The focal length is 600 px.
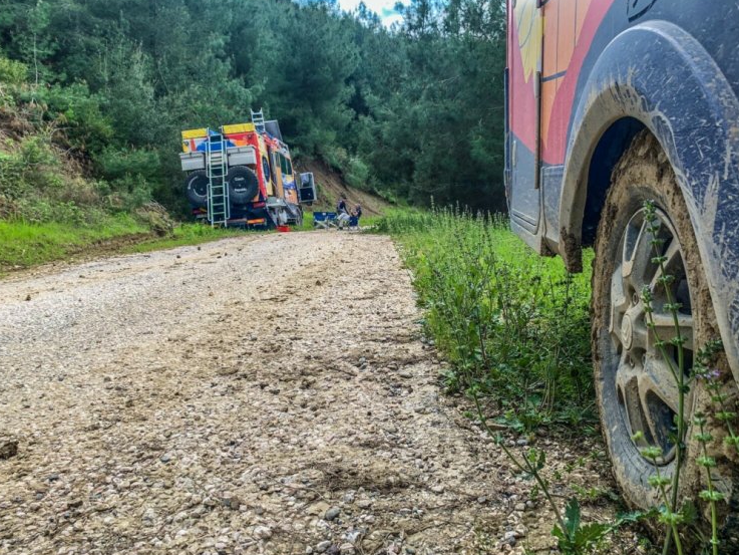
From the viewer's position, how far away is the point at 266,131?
22839 millimetres

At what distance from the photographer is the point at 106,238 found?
12.9m

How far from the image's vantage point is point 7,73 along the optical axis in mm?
16431

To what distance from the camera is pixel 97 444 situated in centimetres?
243

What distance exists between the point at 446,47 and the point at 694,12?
61.9 ft

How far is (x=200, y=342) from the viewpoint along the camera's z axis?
400 centimetres

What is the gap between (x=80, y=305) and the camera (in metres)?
5.61

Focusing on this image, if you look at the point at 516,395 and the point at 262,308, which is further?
the point at 262,308

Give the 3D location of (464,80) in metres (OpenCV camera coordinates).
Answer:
(2.93, -6.04, 18.24)

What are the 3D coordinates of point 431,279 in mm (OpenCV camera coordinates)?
(515, 16, 4930)

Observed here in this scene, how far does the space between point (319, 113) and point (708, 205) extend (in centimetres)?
3264

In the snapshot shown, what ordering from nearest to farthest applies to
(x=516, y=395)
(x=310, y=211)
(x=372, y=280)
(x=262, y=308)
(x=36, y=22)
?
(x=516, y=395)
(x=262, y=308)
(x=372, y=280)
(x=36, y=22)
(x=310, y=211)

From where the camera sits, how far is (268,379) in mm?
3181

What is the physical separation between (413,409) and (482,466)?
1.99 ft

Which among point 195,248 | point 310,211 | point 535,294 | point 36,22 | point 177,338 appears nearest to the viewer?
point 535,294

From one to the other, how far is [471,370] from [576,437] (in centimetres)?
77

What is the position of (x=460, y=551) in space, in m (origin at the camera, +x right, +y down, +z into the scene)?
(0.25, 0.75, 1.63)

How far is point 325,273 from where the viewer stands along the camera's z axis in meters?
7.45

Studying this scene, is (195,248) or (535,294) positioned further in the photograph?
(195,248)

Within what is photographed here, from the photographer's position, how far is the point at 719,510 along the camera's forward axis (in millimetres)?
1228

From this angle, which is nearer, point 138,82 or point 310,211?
point 138,82

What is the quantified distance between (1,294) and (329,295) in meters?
3.73

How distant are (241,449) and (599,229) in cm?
156
